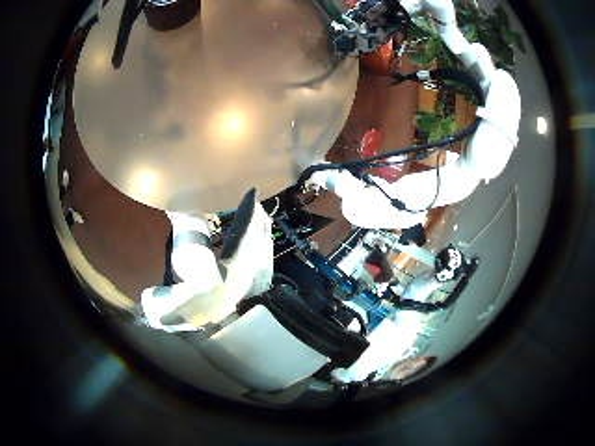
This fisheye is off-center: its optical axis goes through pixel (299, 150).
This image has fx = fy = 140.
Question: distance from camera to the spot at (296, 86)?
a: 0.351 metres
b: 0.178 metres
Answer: a: 0.351 metres

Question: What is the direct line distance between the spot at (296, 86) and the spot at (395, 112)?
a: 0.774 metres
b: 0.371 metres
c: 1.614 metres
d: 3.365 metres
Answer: d: 3.365 metres

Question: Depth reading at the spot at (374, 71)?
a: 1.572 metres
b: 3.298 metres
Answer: a: 1.572 metres

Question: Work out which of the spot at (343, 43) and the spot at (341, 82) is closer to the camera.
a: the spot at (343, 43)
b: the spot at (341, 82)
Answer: a: the spot at (343, 43)

